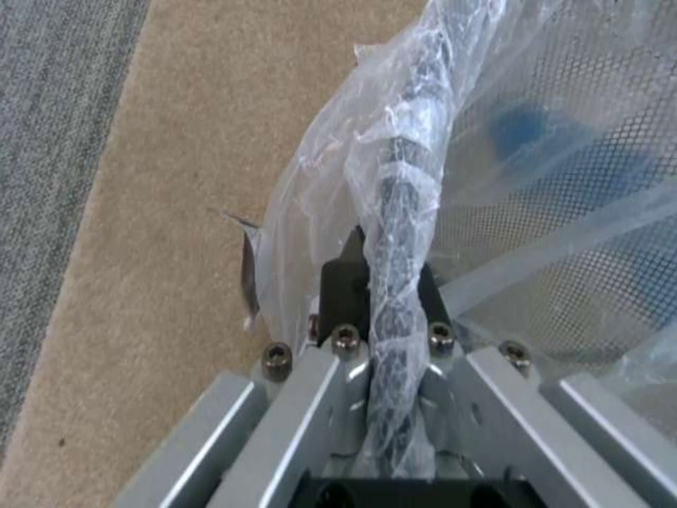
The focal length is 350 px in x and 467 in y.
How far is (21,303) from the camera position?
13.94 inches

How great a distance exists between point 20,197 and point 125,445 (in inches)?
9.09

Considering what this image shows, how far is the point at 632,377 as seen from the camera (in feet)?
0.697

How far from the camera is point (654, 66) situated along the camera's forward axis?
0.177 meters

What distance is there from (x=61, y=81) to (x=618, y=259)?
0.544 m

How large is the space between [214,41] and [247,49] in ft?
0.128

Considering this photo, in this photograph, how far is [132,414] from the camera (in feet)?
1.145

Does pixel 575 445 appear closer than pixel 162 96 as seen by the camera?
Yes

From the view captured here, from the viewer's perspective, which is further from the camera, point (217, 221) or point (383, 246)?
point (217, 221)

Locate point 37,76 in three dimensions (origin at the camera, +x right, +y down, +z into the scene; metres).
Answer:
(-0.339, -0.153, 0.383)

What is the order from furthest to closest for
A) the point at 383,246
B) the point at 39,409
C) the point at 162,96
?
1. the point at 162,96
2. the point at 39,409
3. the point at 383,246

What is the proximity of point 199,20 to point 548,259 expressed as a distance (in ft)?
1.394

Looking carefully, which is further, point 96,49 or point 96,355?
point 96,49

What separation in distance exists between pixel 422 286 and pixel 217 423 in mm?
71

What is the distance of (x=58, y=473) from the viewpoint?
1.090 feet

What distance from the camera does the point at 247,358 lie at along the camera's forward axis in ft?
1.230

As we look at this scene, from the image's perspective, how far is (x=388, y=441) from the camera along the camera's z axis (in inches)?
3.82

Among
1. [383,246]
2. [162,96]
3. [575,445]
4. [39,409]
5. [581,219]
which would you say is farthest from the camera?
[162,96]

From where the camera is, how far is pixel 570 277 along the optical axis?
0.764 ft

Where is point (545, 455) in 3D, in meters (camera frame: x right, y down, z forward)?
(0.039, 0.028, 0.063)

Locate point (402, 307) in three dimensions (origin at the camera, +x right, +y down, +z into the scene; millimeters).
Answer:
(19, 11, 100)

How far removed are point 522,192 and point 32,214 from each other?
1.565 feet

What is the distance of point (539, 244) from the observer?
24.4cm
